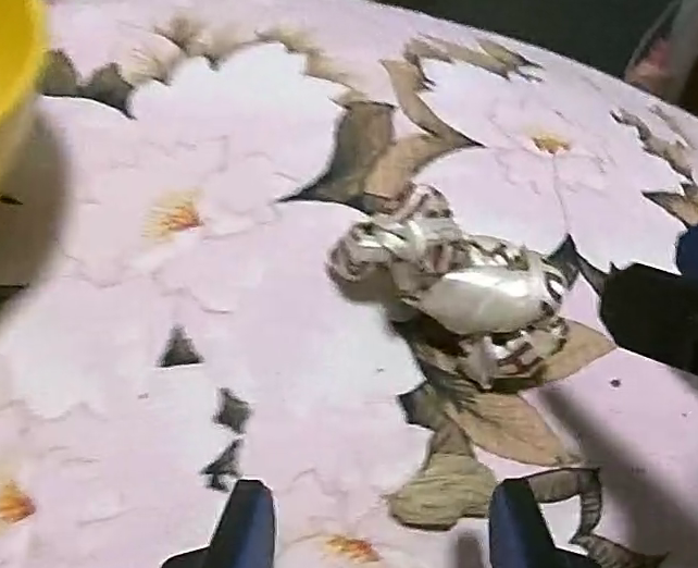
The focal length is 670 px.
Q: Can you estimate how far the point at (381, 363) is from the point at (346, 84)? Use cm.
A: approx. 9.4 centimeters
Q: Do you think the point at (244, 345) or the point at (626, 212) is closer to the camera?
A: the point at (244, 345)
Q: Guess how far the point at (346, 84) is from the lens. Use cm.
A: approx. 20.6 centimeters
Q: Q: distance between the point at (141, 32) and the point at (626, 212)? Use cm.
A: approx. 17.5 centimeters
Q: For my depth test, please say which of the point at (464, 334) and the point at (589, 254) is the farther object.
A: the point at (589, 254)
